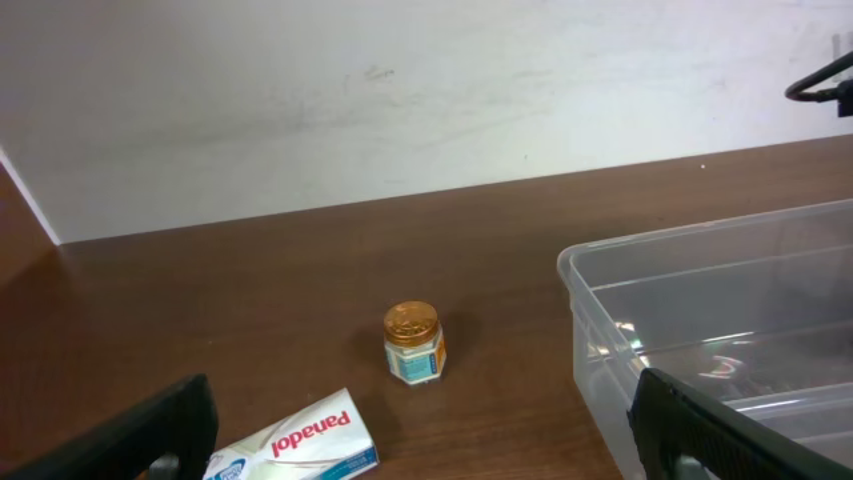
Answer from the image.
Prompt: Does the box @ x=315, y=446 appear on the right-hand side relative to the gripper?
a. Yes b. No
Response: b

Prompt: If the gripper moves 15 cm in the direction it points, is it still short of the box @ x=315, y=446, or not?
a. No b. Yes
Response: a

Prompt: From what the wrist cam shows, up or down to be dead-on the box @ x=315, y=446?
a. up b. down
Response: b

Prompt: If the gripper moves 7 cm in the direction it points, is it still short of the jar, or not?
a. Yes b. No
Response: a

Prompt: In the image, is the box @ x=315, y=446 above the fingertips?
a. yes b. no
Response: b

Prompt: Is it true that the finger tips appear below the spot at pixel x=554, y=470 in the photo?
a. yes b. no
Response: b

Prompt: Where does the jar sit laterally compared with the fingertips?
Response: left by 0.7 cm

